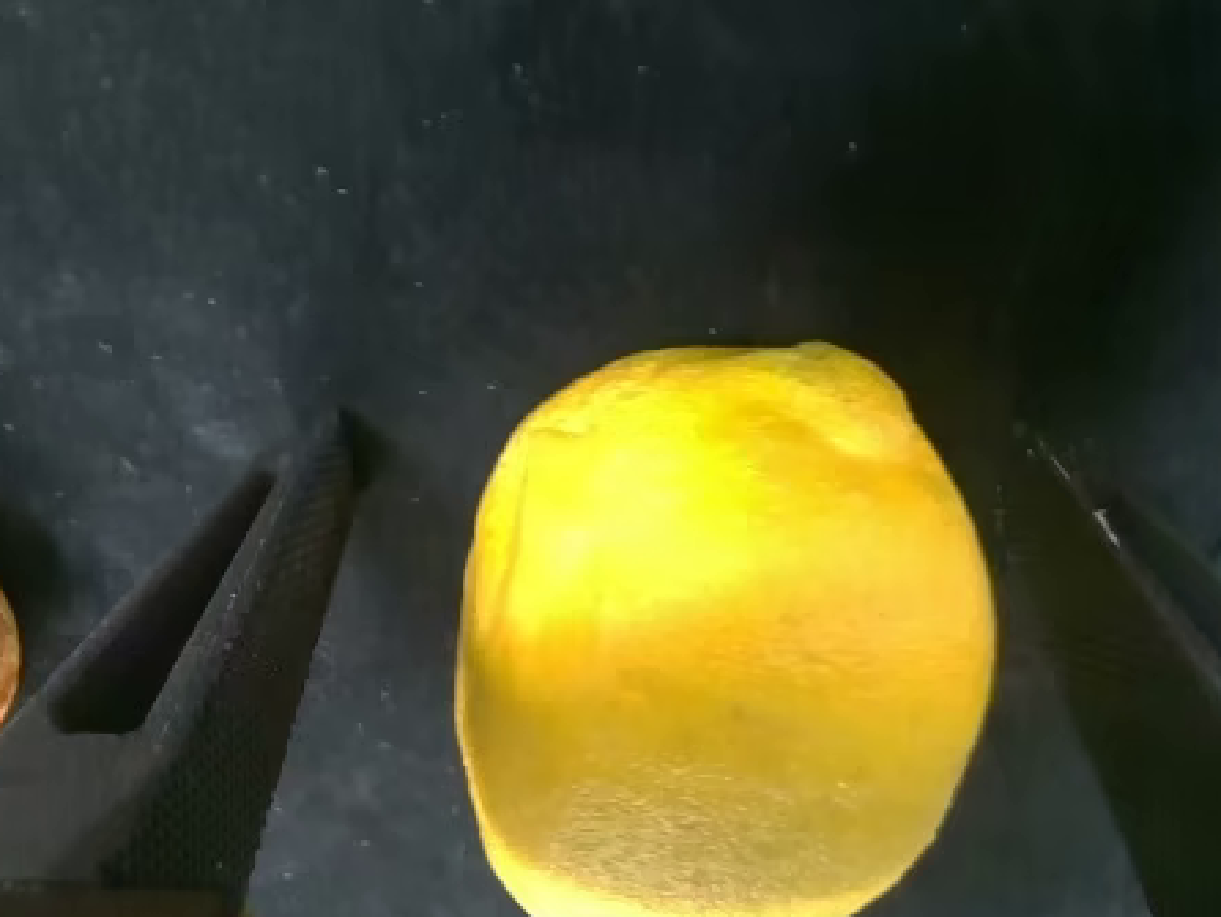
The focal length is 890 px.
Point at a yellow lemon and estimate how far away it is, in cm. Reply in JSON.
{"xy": [729, 633], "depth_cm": 8.7}
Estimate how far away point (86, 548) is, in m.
0.12
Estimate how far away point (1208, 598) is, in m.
0.09
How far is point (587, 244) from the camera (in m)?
0.11
